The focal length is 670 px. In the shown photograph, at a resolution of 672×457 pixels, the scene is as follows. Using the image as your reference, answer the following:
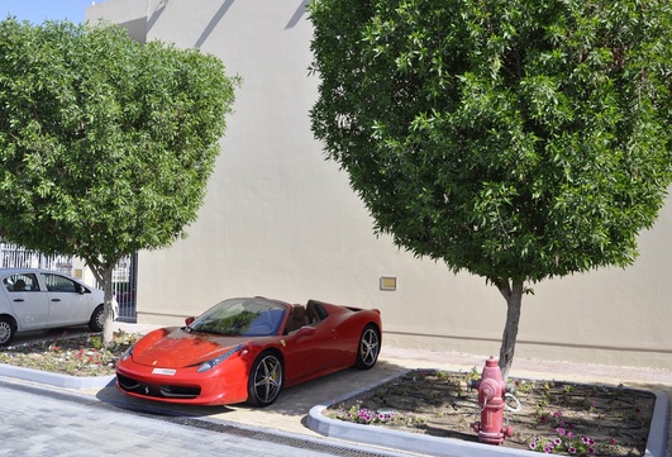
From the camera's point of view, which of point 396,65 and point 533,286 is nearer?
point 396,65

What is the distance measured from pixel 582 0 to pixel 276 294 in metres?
9.58

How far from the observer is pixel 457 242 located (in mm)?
7315

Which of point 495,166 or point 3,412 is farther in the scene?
point 3,412

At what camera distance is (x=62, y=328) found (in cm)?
1509

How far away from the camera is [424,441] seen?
6688 mm

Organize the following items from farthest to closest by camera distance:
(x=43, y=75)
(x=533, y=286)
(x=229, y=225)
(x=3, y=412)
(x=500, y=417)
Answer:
(x=229, y=225), (x=533, y=286), (x=43, y=75), (x=3, y=412), (x=500, y=417)

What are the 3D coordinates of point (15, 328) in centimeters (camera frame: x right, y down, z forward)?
(-624, 195, 1297)

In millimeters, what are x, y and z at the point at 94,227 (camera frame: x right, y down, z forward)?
(-3873, -20, 10651)

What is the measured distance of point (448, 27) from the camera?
7101 mm

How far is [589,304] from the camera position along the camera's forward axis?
459 inches

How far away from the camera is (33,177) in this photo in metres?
10.2

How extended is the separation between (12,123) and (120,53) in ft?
6.58

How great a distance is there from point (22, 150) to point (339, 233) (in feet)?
20.6

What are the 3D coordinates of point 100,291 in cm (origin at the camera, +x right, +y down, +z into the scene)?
(-530, 142, 1501)

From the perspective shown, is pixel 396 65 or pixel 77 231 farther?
pixel 77 231

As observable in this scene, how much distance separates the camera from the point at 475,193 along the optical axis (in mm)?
6960

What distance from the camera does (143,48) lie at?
11056 mm

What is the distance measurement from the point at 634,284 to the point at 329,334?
540 cm

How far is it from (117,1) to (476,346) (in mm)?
13438

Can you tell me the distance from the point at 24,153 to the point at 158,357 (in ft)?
14.1

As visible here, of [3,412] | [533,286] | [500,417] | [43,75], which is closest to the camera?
[500,417]

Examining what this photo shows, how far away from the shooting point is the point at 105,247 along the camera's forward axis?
1097 centimetres
